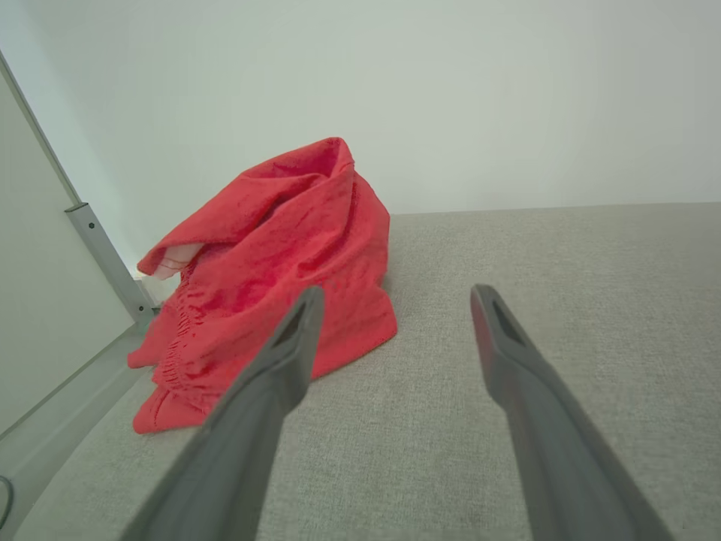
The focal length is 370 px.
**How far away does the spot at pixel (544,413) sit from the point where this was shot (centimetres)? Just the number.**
6.9

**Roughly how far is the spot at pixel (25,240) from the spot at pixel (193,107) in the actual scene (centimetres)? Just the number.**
40.0

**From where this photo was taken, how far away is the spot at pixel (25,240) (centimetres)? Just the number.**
72.0

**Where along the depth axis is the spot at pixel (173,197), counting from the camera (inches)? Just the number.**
34.3

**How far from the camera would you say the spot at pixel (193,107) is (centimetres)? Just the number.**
74.6

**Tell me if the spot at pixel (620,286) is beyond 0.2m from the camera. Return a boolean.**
True

